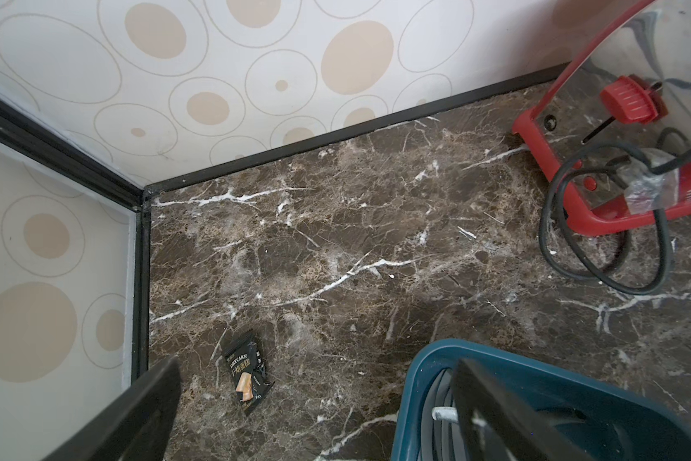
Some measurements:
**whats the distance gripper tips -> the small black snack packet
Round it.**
around 30 cm

